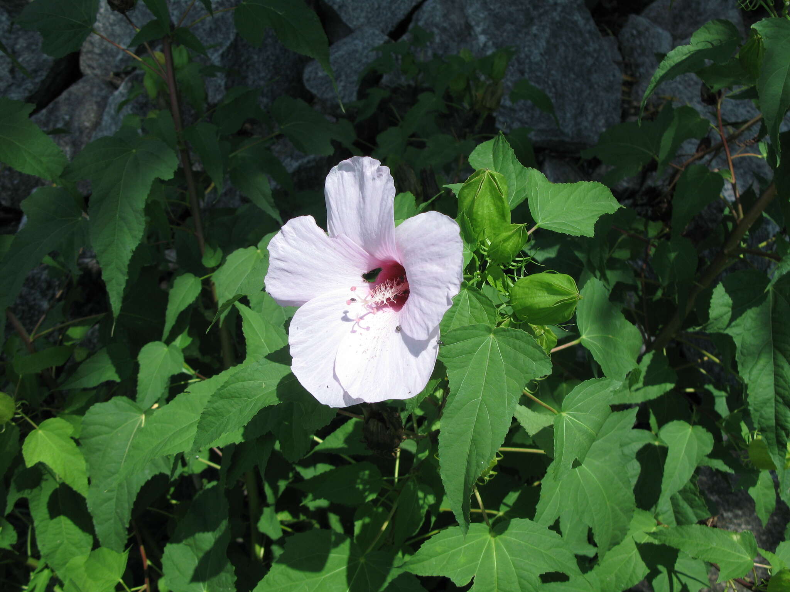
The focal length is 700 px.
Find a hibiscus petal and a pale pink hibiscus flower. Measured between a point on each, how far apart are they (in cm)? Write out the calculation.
Hibiscus petal: at (428, 270), depth ≈ 34.2 cm
Pale pink hibiscus flower: at (355, 308), depth ≈ 38.2 cm
Difference in the image plane ≈ 4.2 cm
Depth difference = 38.2 - 34.2 = 4.0 cm
Distance = sqrt(difference in the image plane^2 + depth difference^2) = sqrt(4.2^2 + 4.0^2) = 5.8 cm
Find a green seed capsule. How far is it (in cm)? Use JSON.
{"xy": [544, 298], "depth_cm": 36.0}
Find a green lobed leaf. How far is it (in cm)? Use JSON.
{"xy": [482, 401], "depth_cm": 34.5}
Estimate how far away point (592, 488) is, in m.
0.467
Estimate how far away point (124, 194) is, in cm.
49.3
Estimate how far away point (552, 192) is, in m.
0.419
